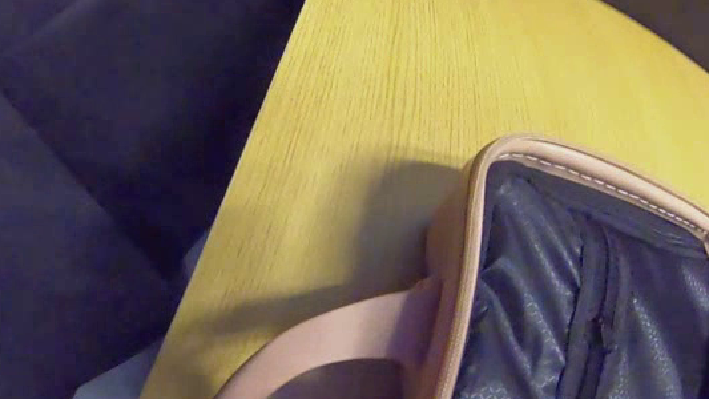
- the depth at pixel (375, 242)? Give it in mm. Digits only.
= 232
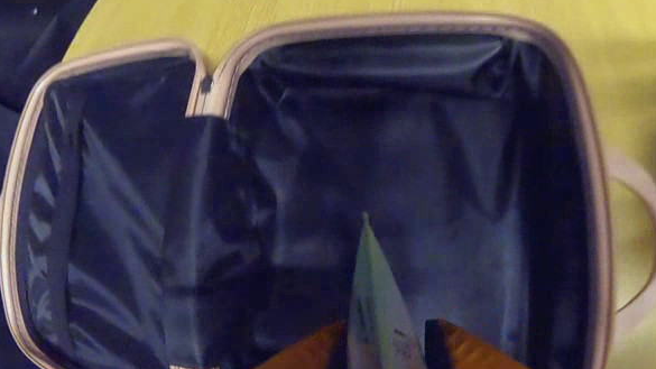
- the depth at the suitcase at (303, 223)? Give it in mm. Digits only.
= 245
